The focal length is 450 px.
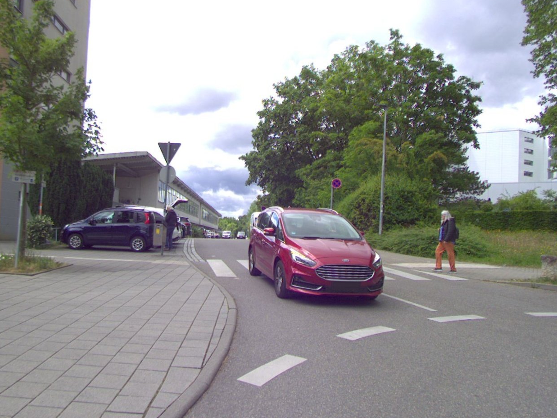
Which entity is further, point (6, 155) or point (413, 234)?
point (413, 234)

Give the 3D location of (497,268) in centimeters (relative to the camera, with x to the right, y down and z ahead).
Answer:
(624, 166, 1391)

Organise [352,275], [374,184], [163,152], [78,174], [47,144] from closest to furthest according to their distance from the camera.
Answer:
[352,275]
[47,144]
[163,152]
[78,174]
[374,184]

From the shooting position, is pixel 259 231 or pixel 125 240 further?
pixel 125 240

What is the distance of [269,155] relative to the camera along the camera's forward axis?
136 feet

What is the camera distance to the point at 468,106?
117ft

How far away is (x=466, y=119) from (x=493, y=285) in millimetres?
26363

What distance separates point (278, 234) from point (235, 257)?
602 cm

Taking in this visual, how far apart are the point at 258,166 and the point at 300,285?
1336 inches

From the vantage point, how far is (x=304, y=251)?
7782 mm

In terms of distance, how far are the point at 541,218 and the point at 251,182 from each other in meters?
23.3

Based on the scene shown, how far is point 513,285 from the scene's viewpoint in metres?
10.7

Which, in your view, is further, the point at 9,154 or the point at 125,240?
the point at 125,240

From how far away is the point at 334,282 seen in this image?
7.57 meters

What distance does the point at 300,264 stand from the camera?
7691mm

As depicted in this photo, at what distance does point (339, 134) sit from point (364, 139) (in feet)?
56.7

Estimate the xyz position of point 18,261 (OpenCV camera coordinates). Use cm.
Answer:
(-569, 110, 913)

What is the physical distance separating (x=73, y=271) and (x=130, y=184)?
144 ft

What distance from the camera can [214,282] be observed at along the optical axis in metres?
9.05

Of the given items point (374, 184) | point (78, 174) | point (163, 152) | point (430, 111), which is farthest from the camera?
point (430, 111)

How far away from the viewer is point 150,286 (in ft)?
26.4

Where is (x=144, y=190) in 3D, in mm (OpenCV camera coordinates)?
(-15813, -2090, 51183)

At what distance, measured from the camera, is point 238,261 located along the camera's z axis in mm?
13275
